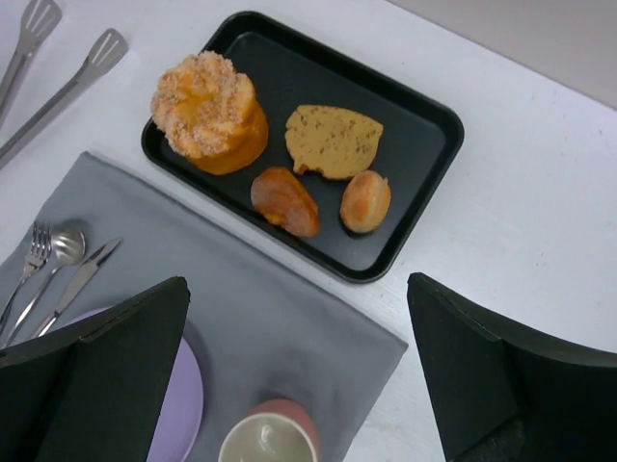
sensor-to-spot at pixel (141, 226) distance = 456 mm
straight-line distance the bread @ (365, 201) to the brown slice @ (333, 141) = 96 mm
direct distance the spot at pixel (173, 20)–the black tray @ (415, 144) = 373 mm
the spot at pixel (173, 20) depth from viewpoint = 522 mm
